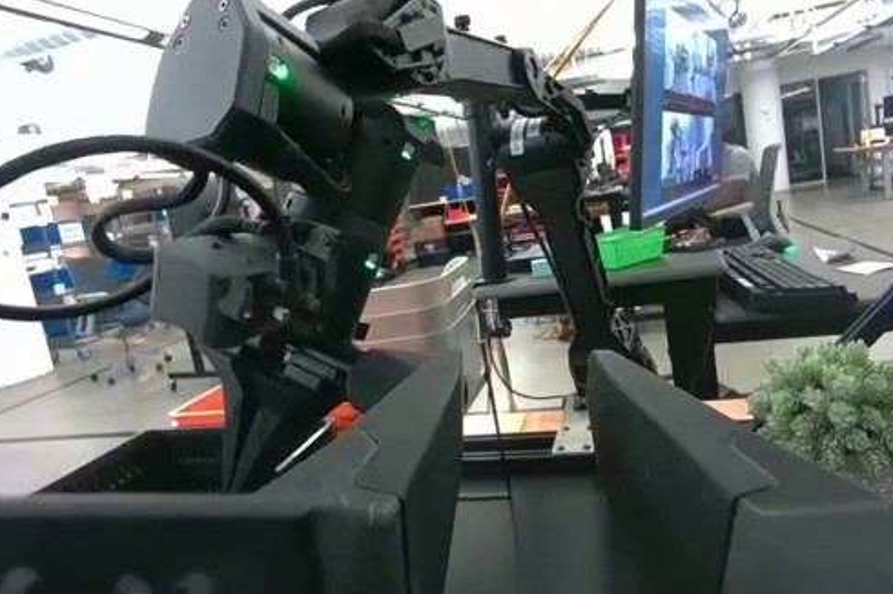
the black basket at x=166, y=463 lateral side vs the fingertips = left
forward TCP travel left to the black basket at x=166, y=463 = 0.247 metres
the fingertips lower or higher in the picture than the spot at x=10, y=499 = higher
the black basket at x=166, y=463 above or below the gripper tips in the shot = below
